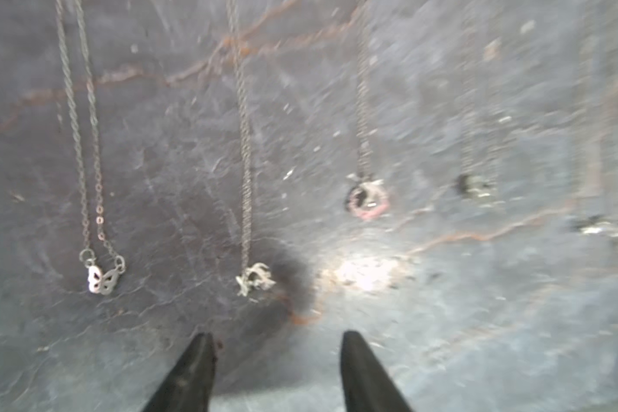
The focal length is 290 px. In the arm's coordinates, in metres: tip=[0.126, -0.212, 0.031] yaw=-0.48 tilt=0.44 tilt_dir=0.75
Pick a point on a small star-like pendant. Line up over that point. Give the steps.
Small star-like pendant: pixel (254, 281)
Going straight down, the gripper lands at: (262, 320)
Error right in the image ≈ -0.003 m
Error up in the image ≈ 0.015 m
Image right, in the arm's axes = (cos(yaw), sin(yaw)) = (cos(-0.48), sin(-0.48)) = (0.887, -0.462)
Image up, in the arm's axes = (-sin(yaw), cos(yaw)) = (0.462, 0.887)
Move = error right × image right + error up × image up = -0.003 × (0.887, -0.462) + 0.015 × (0.462, 0.887) = (0.004, 0.015) m
New position = tip + move = (0.126, -0.212) + (0.004, 0.015) = (0.130, -0.197) m
Distance to move = √(0.004² + 0.015²) = 0.016 m
Lined up to begin with (within 0.02 m)? 0.016 < 0.02, so yes
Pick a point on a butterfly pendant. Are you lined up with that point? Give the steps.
Butterfly pendant: pixel (103, 281)
Going straight down, the gripper lands at: (262, 320)
Error right in the image ≈ -0.058 m
Error up in the image ≈ 0.018 m
Image right, in the arm's axes = (cos(yaw), sin(yaw)) = (cos(-0.48), sin(-0.48)) = (0.887, -0.462)
Image up, in the arm's axes = (-sin(yaw), cos(yaw)) = (0.462, 0.887)
Move = error right × image right + error up × image up = -0.058 × (0.887, -0.462) + 0.018 × (0.462, 0.887) = (-0.043, 0.043) m
New position = tip + move = (0.126, -0.212) + (-0.043, 0.043) = (0.083, -0.169) m
Distance to move = √((-0.043)² + 0.043²) = 0.061 m
Lined up (within 0.02 m)? 0.061 ≥ 0.02, so no
